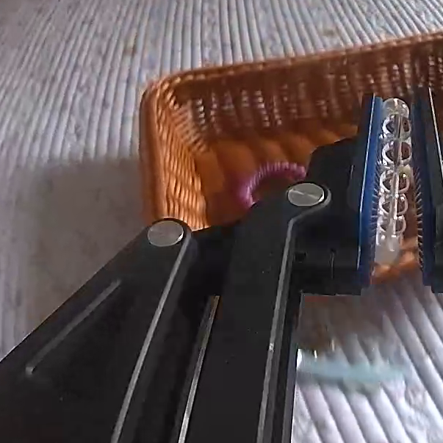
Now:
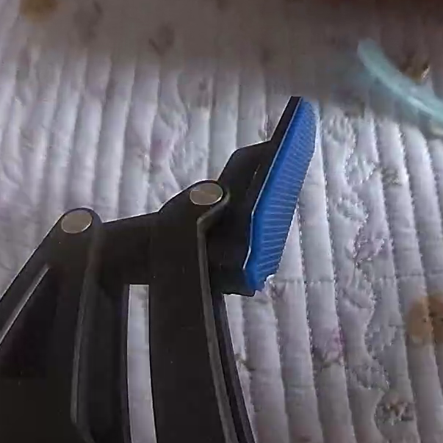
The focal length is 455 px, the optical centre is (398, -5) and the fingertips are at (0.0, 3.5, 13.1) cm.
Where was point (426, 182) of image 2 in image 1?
[350, 425]
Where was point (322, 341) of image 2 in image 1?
out of view
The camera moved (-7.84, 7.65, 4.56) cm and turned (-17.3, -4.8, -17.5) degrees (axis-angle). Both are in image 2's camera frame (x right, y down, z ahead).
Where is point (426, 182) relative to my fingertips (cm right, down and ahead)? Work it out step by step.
Match in image 1: (350, 425)
Lens distortion: too large to triangulate
Estimated depth: about 17.1 cm
Right of the camera: about 1.1 cm
Down from the camera: about 7.5 cm
Offset = (right, down, depth) - fingertips = (1.1, 7.5, 17.1) - (0.0, 3.5, 13.1) = (1.1, 4.0, 4.0) cm
Between the fingers? no
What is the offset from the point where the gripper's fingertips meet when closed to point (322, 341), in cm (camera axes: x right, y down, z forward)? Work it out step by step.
Match in image 1: out of view, so can't triangulate
Estimated depth: about 11.7 cm
Right of the camera: about -2.6 cm
Down from the camera: about 11.5 cm
Offset = (right, down, depth) - fingertips = (-2.6, 11.5, 11.7) - (0.0, 3.5, 13.1) = (-2.6, 8.0, -1.4) cm
Between the fingers? no
